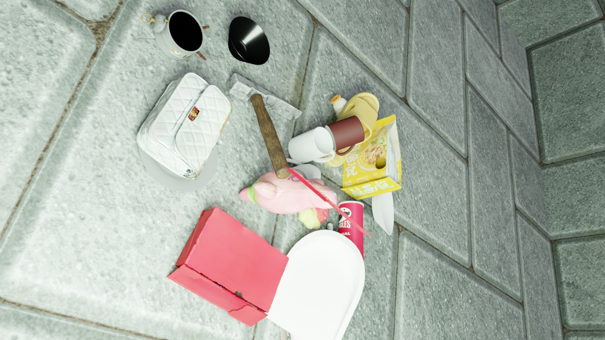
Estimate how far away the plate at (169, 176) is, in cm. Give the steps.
Edges: (141, 162), (218, 163)
Real size ~ 15.5 cm
Size in the image = sqrt((218 - 141)**2 + (163 - 162)**2) = 77 px
Focal length ~ 430 px
Depth = focal length * real size / size in the image = 430 * 15.5 / 77 = 86.6 cm
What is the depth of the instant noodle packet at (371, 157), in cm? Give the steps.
Edges: (378, 120), (377, 195)
Real size ~ 21.5 cm
Size in the image = sqrt((378 - 377)**2 + (195 - 120)**2) = 75 px
Depth = focal length * real size / size in the image = 430 * 21.5 / 75 = 123.3 cm
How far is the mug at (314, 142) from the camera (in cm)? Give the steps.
Edges: (288, 145), (334, 145)
Real size ~ 12.0 cm
Size in the image = 334 - 288 = 46 px
Depth = focal length * real size / size in the image = 430 * 12.0 / 46 = 112.2 cm
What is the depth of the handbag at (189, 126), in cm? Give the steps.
Edges: (213, 84), (160, 164)
Real size ~ 19.1 cm
Size in the image = sqrt((213 - 160)**2 + (164 - 84)**2) = 96 px
Depth = focal length * real size / size in the image = 430 * 19.1 / 96 = 85.6 cm
